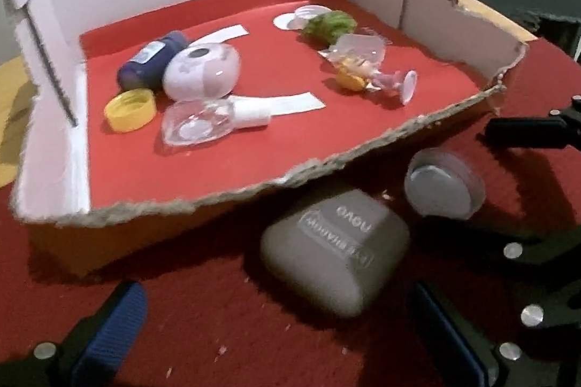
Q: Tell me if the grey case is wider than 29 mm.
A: yep
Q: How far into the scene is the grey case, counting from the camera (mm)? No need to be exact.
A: 111 mm
